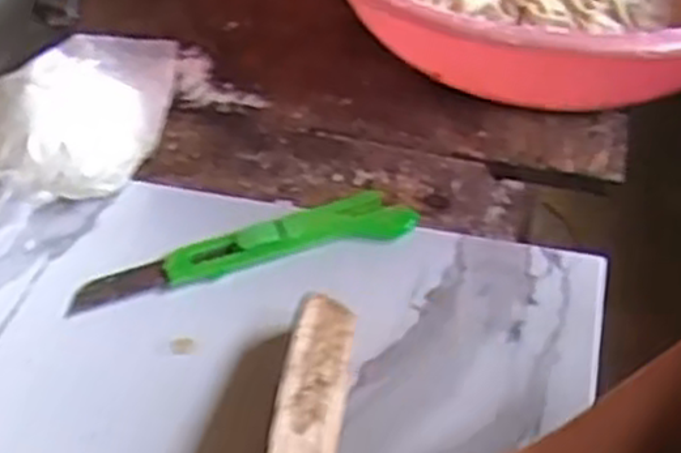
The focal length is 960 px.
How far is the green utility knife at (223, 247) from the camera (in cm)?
54.8
